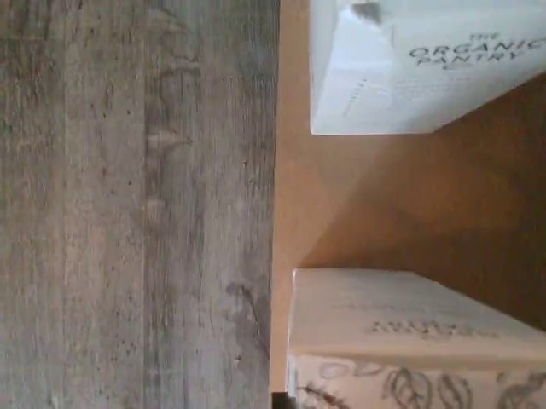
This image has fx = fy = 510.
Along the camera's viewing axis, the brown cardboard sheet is 0.281 m out.
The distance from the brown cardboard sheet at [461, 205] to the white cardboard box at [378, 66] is 0.170 m.
